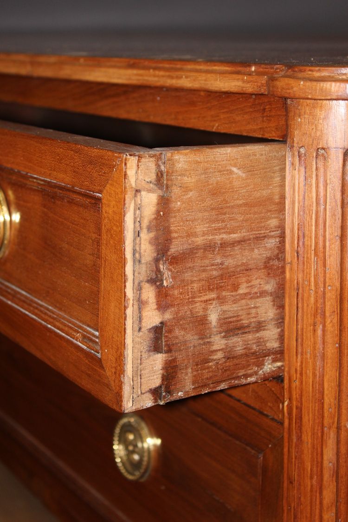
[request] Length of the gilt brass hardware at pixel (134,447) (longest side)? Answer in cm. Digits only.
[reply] 5
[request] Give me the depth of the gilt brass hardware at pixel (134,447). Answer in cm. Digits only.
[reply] 78
